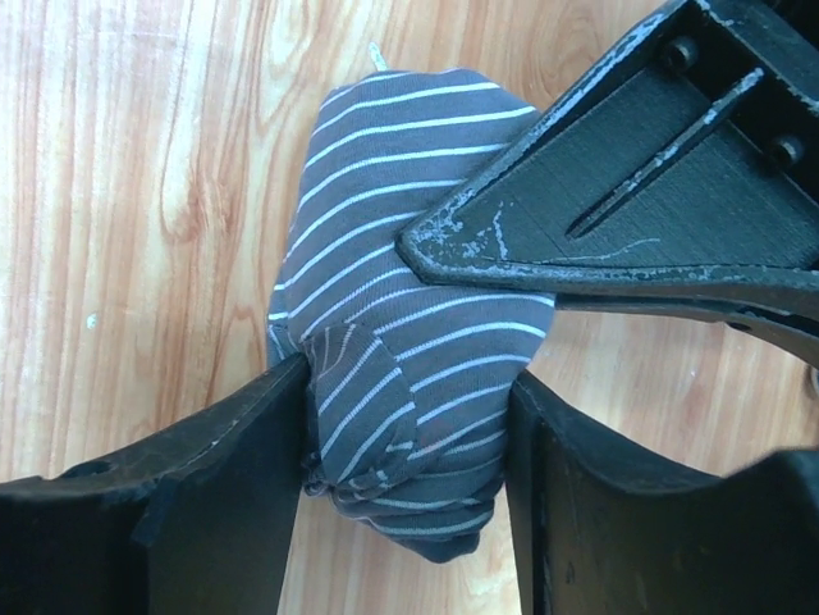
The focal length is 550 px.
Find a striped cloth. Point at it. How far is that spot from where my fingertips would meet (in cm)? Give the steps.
Where the fingertips would meet: pixel (403, 371), depth ≈ 14.9 cm
Striped cloth: pixel (417, 349), depth ≈ 11.7 cm
Ahead = object depth − fingertip depth = 11.7 − 14.9 = -3.2 cm
Right of the fingertips ≈ 0.4 cm
Down from the fingertips ≈ -0.9 cm
Total distance = √(ahead² + right² + down²) = √((-3.2)² + 0.4² + (-0.9)²) = 3.3 cm
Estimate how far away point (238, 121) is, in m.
0.14
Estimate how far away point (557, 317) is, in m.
0.19
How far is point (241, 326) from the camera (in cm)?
14.4
